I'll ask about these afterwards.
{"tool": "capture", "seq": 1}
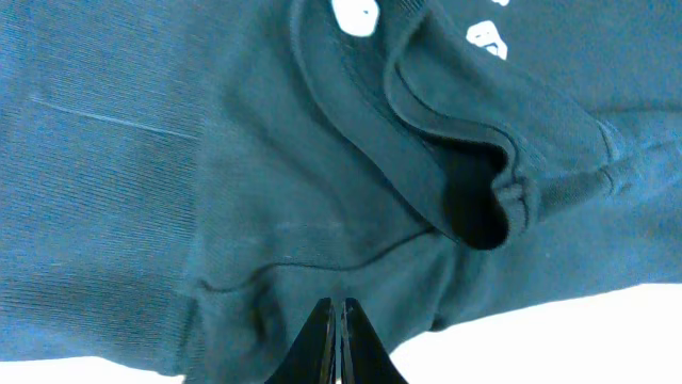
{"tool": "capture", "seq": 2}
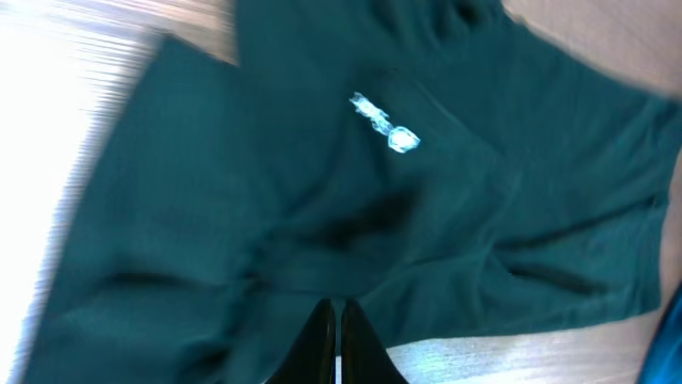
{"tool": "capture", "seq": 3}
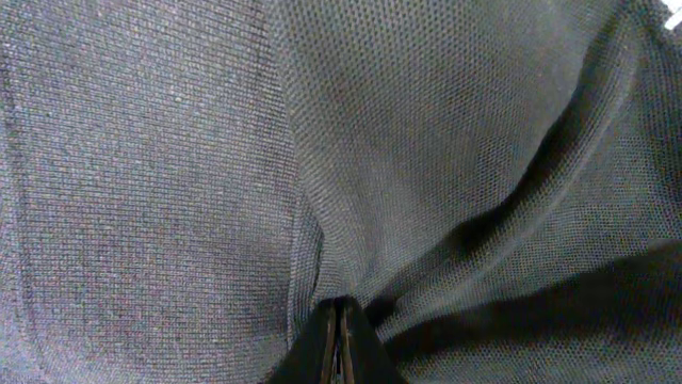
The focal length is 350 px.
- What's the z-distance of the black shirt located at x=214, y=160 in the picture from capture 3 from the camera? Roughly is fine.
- Looks like 81 mm.
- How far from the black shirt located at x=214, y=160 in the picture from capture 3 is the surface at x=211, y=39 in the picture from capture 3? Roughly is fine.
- Approximately 26 mm.
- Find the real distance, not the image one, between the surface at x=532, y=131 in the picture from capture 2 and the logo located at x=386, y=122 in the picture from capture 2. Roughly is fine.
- Estimated: 163 mm.
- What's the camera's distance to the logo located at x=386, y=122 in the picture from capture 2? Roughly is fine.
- 240 mm, roughly.
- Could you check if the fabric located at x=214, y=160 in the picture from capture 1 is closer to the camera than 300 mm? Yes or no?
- Yes.
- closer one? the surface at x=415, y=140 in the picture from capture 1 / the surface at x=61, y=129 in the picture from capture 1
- The surface at x=61, y=129 in the picture from capture 1, it seems.
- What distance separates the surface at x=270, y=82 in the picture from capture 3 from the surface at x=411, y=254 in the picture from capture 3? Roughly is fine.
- About 57 mm apart.
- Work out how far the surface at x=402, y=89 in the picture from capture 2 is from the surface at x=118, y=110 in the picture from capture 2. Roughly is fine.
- ~174 mm
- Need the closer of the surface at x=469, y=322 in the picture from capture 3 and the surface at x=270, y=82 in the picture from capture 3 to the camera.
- The surface at x=270, y=82 in the picture from capture 3 is the nearer one.
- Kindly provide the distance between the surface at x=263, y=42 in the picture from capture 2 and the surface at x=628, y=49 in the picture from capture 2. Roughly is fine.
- I get 389 mm.
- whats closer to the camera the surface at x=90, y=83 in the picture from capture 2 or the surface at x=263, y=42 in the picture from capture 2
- The surface at x=90, y=83 in the picture from capture 2, I think.
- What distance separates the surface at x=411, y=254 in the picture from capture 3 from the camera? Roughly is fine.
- Roughly 95 mm from the viewpoint.
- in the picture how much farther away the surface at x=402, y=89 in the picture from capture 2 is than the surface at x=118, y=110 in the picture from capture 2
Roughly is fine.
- 70 mm.
